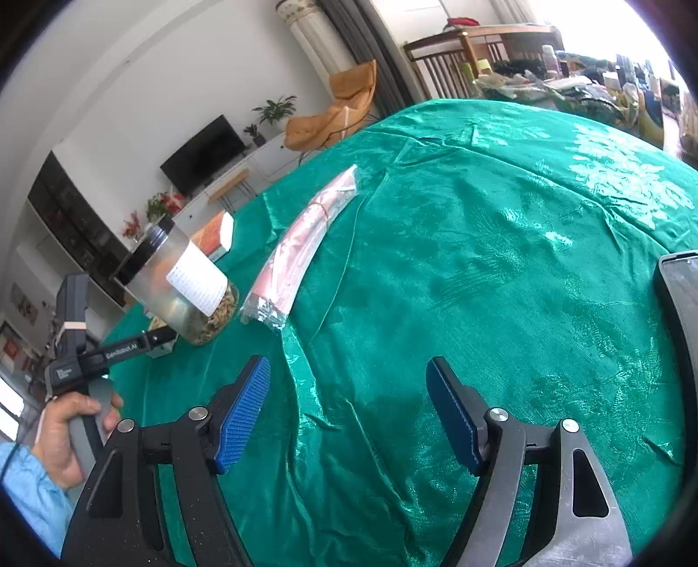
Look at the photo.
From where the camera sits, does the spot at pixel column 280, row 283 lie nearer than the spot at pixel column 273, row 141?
yes
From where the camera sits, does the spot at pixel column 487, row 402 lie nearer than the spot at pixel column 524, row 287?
yes
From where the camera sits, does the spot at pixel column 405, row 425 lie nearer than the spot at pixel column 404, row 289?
yes
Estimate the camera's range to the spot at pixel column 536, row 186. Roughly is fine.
17 cm
